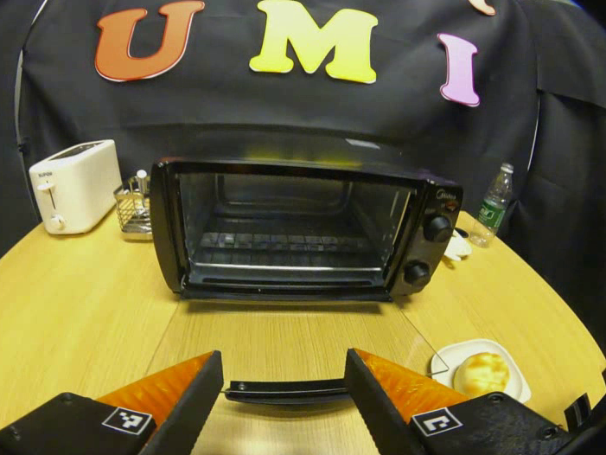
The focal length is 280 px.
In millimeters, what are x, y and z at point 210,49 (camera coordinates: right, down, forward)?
(-233, -534, 553)

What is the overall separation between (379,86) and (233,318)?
2.377 ft

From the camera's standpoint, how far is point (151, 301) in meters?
0.306

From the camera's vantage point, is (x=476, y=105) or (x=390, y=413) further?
(x=476, y=105)

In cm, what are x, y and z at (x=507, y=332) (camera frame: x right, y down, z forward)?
(31.5, 17.4, 30.5)

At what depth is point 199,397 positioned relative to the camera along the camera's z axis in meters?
0.095

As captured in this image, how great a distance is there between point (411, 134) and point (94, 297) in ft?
2.780

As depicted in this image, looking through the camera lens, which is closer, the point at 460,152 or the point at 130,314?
the point at 130,314

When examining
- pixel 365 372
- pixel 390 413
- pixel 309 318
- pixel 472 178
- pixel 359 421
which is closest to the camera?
pixel 390 413

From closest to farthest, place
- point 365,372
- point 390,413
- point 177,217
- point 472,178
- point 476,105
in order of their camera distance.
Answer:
point 390,413, point 365,372, point 177,217, point 476,105, point 472,178

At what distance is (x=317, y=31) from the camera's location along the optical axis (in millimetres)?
570

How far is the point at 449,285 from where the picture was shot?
405 mm

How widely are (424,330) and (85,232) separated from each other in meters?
0.602

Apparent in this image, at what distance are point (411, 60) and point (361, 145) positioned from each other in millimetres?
524

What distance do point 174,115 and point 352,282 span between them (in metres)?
0.634

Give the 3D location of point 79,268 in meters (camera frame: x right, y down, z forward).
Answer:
(-0.350, 0.069, 0.326)

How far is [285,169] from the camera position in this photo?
24.9cm

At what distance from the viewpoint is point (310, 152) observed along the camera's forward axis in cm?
30.2

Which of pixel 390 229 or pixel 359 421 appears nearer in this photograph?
pixel 359 421

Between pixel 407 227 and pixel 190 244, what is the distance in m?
0.251

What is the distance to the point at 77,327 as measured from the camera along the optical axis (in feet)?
0.765

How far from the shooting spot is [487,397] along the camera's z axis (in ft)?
0.221

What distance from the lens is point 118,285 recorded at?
316 mm
